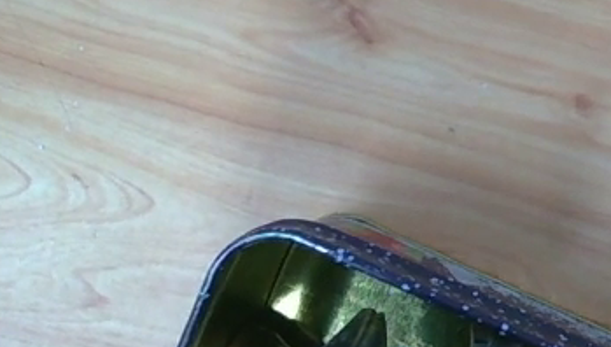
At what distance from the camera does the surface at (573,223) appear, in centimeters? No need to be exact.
17 cm.

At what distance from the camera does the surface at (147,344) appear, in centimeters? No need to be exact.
19 cm.

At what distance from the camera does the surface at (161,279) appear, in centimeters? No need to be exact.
19 cm.

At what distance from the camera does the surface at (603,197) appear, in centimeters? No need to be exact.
17 cm.

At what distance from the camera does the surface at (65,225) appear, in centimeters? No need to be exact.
20 cm.

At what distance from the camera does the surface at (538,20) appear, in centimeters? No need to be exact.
17 cm.

